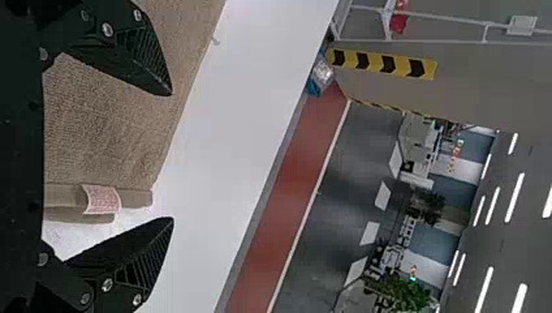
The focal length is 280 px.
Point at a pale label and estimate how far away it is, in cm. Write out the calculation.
Location: (102, 200)
Endpoints: (87, 199), (120, 199)
Size in pixels = 120 − 87 = 33 px
Physical size ≈ 2.4 cm
Distance from the camera = focal length × physical size ÷ size in pixels = 280 × 2.4 ÷ 33 = 20.4 cm
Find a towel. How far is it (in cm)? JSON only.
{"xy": [117, 123], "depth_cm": 21.6}
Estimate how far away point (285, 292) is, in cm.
308.6
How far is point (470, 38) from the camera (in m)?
1.765
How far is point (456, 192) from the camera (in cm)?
1241.2
